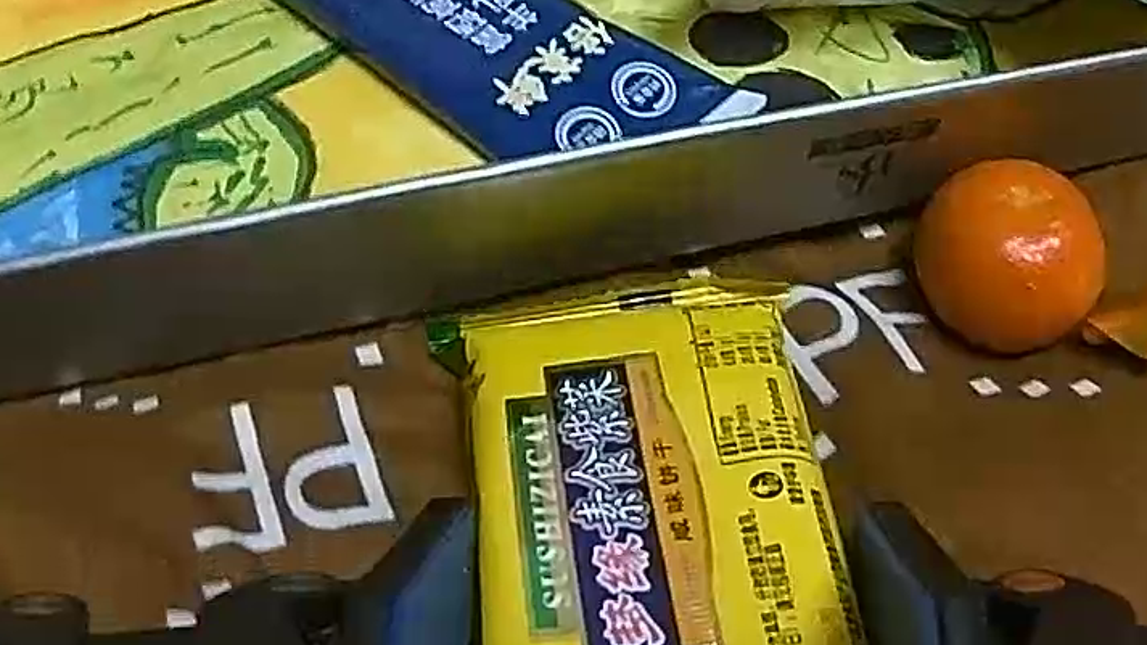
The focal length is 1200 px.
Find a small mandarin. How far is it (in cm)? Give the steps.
Location: (1012, 251)
Edge pixels: (965, 168), (1054, 346)
Span in the image = √((1054 − 965)² + (346 − 168)²) = 199 px
Physical span ≈ 3.5 cm
Depth = focal length × physical span ÷ span in the image = 1200 × 3.5 ÷ 199 = 21.1 cm
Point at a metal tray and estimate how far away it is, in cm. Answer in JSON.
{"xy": [401, 243], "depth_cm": 17.9}
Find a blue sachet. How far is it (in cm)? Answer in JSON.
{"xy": [417, 2], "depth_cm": 23.5}
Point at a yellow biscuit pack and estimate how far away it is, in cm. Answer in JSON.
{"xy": [682, 581], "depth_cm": 13.8}
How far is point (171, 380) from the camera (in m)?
0.182
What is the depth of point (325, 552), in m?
0.163
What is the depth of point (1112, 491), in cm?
17.4
